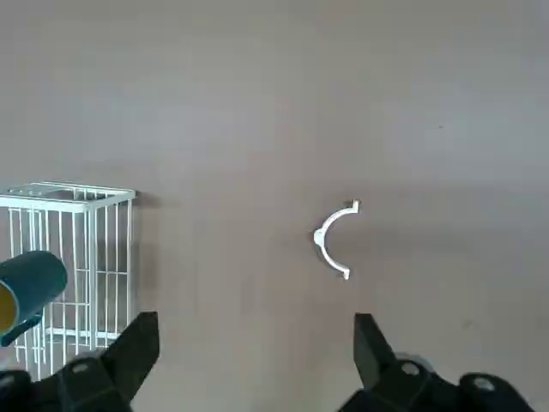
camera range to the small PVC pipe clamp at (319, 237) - 25 inches
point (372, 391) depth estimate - 3 inches
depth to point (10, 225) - 25 inches
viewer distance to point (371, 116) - 24 inches
